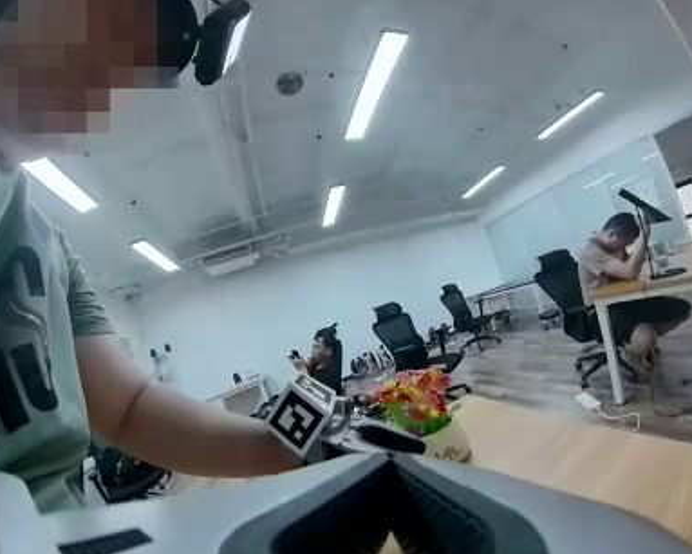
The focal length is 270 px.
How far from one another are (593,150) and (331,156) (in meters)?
4.277

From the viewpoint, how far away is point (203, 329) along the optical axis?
16.423ft

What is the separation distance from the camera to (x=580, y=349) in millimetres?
2073

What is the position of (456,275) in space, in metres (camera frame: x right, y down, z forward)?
(2.352, -0.086, 5.604)

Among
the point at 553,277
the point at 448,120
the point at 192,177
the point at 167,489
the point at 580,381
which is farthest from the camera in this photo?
the point at 448,120

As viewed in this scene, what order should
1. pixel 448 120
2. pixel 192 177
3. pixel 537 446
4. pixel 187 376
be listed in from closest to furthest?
pixel 537 446 < pixel 192 177 < pixel 448 120 < pixel 187 376

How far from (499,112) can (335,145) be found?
2.750 metres

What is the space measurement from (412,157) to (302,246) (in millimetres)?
2600

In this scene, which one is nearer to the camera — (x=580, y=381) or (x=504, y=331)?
(x=580, y=381)

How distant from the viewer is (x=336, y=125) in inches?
141.28

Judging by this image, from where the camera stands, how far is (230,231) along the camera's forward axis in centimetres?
503.5

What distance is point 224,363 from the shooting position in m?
4.876

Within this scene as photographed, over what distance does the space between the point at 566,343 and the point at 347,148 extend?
4.055m

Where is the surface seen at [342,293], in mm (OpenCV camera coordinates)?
(-75, 312, 5389)

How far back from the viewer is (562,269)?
75.86 inches

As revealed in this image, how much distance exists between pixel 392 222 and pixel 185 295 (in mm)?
4312

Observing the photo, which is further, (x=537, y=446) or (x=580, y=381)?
(x=580, y=381)

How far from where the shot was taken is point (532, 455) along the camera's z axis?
322mm

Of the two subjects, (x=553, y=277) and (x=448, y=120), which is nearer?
(x=553, y=277)

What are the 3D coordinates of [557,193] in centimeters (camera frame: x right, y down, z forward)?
(369.6, -166.6, 404.7)

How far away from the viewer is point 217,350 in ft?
16.157

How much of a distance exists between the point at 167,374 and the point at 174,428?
5.698 m

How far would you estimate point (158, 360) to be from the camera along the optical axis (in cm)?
477.0
